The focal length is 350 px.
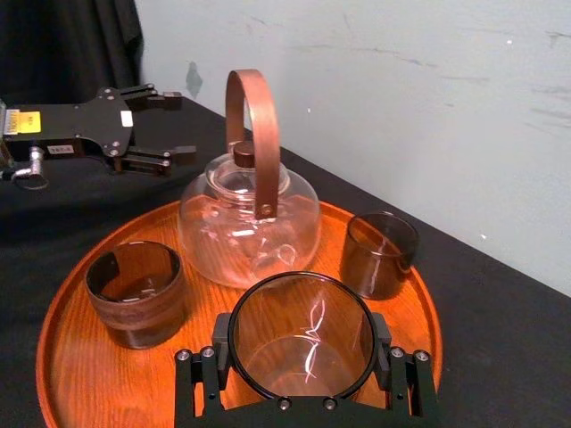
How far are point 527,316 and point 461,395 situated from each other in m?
0.12

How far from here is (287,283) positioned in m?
0.19

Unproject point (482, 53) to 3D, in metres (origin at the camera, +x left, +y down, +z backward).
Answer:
(-0.192, -0.165, -0.344)

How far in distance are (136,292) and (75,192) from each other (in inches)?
9.21

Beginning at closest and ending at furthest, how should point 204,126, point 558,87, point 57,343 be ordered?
1. point 57,343
2. point 558,87
3. point 204,126

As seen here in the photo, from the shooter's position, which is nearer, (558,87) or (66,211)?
(558,87)

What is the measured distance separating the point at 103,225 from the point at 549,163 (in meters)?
0.48

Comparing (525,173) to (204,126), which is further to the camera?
(204,126)

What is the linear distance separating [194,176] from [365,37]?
0.30 meters

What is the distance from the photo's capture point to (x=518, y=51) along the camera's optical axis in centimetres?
32.2

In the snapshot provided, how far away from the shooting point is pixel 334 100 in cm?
50.5

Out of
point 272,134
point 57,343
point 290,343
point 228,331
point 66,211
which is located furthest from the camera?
point 66,211

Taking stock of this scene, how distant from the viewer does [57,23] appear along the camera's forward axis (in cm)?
82.3

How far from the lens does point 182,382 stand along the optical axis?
0.14 m

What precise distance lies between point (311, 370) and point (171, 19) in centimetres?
81.2

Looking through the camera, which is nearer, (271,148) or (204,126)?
(271,148)

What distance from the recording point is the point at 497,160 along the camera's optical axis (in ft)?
1.21

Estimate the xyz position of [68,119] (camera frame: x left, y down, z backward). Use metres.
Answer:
(0.194, -0.088, -0.308)

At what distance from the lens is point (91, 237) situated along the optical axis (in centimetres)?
39.5

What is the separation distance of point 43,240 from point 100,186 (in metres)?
0.12

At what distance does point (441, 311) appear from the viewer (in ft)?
1.08

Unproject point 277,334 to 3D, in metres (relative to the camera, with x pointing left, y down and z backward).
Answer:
(0.006, 0.066, -0.200)

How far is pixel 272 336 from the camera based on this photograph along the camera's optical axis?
19.8 cm
